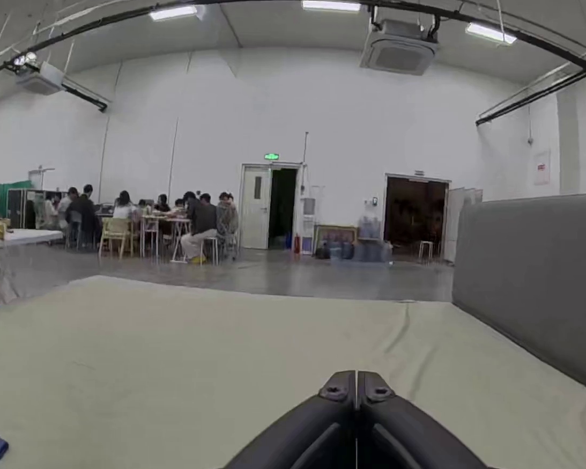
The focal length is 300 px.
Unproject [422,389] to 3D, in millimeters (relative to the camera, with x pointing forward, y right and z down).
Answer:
(602, 287, 365)

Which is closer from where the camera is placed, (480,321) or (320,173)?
(480,321)

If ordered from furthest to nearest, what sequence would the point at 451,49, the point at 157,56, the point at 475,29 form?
the point at 157,56, the point at 451,49, the point at 475,29

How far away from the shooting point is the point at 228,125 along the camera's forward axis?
24.299 feet

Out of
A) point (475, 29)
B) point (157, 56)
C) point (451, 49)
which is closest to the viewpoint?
point (475, 29)

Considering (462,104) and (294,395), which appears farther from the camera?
(462,104)

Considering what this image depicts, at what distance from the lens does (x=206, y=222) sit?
5022 mm

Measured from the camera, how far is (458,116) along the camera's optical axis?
6.74 m

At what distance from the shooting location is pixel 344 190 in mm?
7175

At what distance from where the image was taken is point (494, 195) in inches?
264.41

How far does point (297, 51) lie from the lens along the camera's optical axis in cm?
711.4

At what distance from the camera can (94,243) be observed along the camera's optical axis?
5.48 meters

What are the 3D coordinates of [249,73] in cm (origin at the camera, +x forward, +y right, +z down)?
(728.5, -129.2, -414.7)

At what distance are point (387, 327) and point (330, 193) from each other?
632.6cm

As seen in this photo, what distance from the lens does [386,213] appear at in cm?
734.3

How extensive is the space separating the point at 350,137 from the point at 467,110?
3.30 metres

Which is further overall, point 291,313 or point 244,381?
point 291,313

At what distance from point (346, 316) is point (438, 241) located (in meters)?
7.17

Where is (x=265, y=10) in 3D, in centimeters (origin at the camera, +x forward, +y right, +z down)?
(562.3, -84.3, -491.2)

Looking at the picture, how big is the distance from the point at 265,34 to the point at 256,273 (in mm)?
5857

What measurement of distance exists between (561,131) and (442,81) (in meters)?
3.42

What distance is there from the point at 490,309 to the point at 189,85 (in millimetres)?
8598

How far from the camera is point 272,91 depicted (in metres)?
7.25
